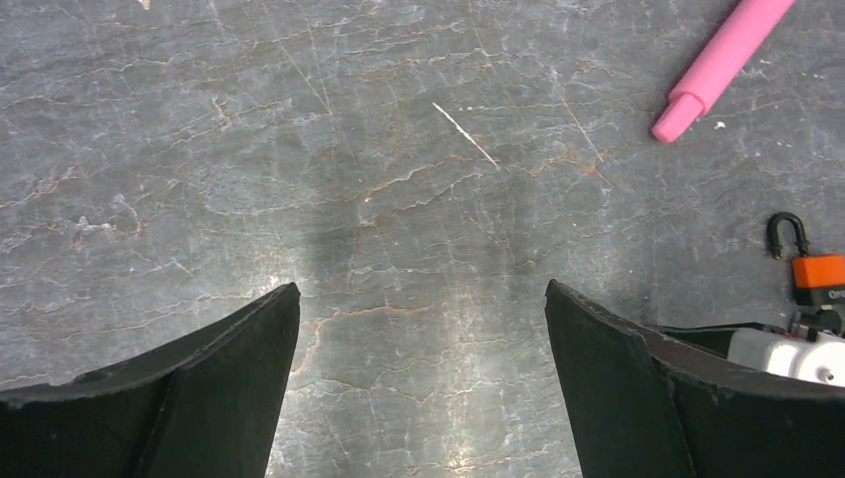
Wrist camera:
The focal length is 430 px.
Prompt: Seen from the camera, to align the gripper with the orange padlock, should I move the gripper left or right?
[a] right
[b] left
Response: [a] right

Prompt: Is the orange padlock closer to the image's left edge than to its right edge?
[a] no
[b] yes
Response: [a] no

